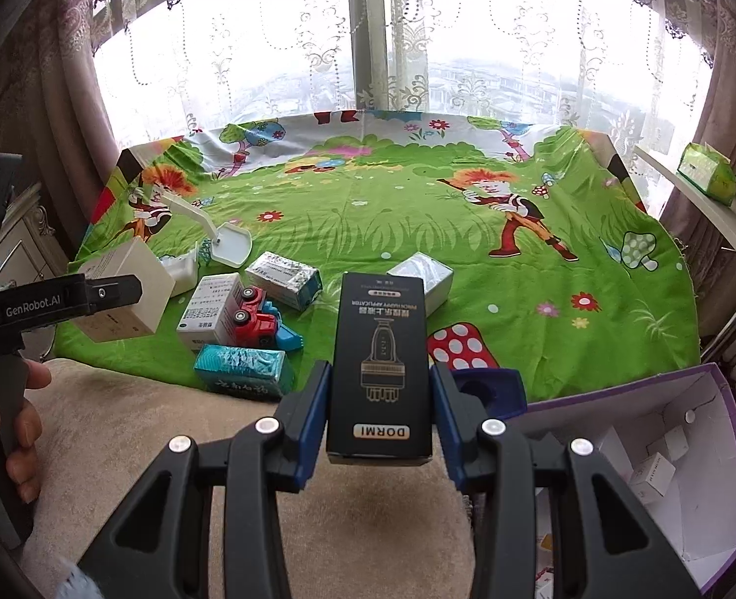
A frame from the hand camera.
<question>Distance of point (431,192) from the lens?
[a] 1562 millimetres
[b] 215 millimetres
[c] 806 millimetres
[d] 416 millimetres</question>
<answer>[d]</answer>
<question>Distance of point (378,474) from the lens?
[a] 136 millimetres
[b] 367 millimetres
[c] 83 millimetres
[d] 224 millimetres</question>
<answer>[a]</answer>
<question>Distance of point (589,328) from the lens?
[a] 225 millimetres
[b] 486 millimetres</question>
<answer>[a]</answer>
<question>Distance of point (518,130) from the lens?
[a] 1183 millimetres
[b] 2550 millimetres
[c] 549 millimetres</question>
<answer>[c]</answer>
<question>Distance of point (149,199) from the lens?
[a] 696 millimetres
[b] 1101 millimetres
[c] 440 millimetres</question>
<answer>[c]</answer>
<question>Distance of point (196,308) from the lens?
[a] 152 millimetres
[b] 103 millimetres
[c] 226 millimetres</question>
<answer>[c]</answer>
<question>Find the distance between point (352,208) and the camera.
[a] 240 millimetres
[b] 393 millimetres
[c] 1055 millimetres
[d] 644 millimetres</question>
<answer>[b]</answer>
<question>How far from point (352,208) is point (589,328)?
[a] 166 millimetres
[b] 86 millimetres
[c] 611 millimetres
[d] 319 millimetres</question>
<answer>[d]</answer>
